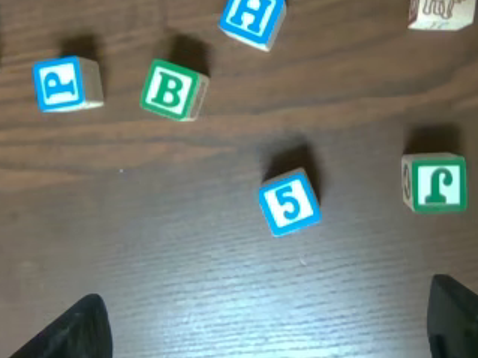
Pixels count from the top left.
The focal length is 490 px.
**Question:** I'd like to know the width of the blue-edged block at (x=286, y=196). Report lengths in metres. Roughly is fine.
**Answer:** 0.03 m.

